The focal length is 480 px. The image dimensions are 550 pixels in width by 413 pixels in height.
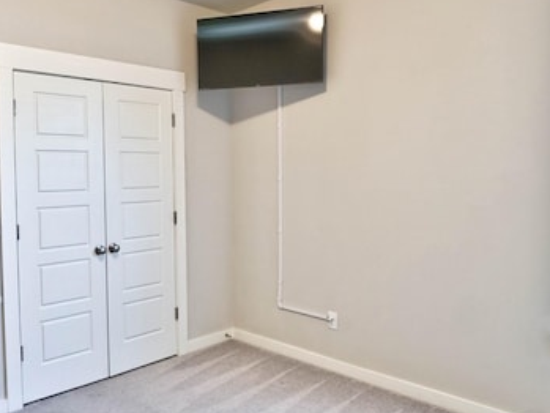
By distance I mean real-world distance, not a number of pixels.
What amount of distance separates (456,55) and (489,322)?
59.2 inches

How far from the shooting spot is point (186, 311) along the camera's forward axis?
3778mm

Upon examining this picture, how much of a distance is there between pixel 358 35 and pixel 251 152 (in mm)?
1210

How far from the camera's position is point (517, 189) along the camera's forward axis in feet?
9.19

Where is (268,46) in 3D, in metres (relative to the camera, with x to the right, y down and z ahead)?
(-0.06, -1.14, 3.45)

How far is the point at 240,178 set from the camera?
4050mm

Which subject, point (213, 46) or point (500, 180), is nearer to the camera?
point (500, 180)

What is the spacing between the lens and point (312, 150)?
3583mm

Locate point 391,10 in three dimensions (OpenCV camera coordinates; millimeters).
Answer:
(710, -1233, 3148)

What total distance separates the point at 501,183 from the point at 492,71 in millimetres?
609

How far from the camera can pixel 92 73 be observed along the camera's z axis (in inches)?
118

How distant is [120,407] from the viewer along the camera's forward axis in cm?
285

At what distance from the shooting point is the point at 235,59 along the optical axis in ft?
11.7

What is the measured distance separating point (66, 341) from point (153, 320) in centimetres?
70

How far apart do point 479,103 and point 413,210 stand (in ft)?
2.35

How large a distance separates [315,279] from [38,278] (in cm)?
193

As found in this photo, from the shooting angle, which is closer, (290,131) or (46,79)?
(46,79)

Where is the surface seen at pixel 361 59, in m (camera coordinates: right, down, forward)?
(0.55, -0.98, 3.30)

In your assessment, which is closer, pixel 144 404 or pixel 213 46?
pixel 144 404

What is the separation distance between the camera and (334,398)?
10.3 feet

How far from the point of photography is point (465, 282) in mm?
3000
